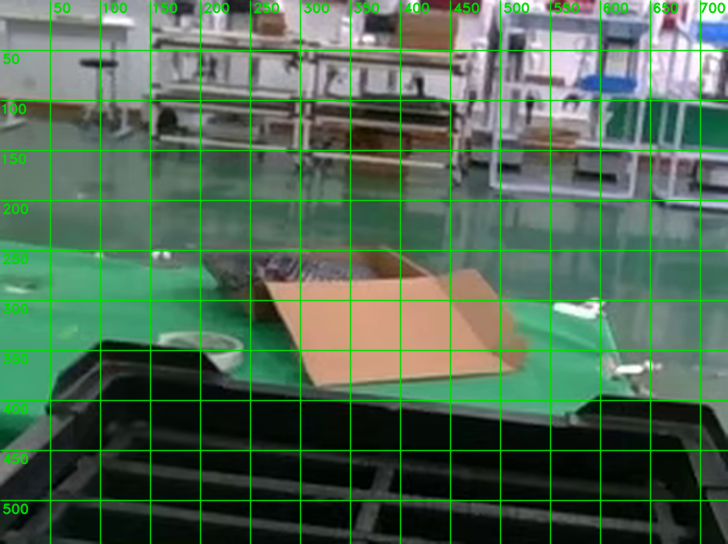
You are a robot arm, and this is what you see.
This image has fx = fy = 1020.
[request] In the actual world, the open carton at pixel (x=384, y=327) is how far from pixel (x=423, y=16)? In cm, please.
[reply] Around 508 cm
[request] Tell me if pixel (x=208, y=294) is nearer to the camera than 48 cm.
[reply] No
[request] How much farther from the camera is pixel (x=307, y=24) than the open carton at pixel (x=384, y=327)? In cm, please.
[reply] Around 546 cm
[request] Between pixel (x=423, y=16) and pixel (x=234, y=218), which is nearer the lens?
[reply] Pixel (x=234, y=218)
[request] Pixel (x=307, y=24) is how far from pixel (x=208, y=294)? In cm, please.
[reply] Around 553 cm
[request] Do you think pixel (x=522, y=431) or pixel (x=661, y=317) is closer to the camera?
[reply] Pixel (x=522, y=431)
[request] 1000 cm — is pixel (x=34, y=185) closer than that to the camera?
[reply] Yes
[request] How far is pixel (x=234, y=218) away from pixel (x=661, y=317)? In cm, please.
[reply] Around 196 cm
